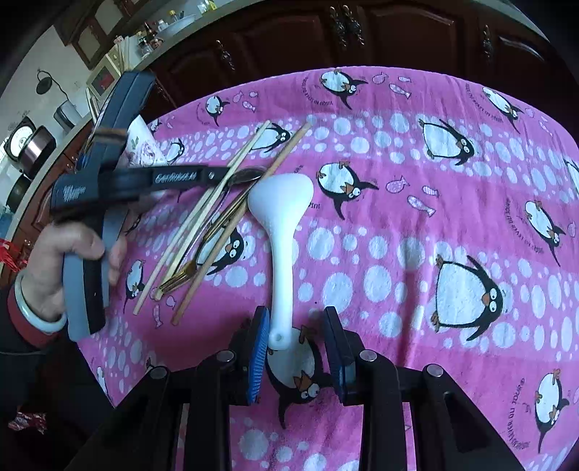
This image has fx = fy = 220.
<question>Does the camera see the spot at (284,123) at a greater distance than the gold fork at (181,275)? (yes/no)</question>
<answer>Yes</answer>
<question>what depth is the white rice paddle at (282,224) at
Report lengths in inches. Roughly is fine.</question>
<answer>6 inches</answer>
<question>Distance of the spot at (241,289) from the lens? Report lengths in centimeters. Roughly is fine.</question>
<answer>15 centimeters</answer>
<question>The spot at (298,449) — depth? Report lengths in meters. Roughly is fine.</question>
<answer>0.09 meters</answer>
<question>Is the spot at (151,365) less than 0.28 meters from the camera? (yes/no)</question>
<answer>Yes</answer>
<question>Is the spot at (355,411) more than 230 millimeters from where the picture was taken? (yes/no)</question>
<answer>No</answer>
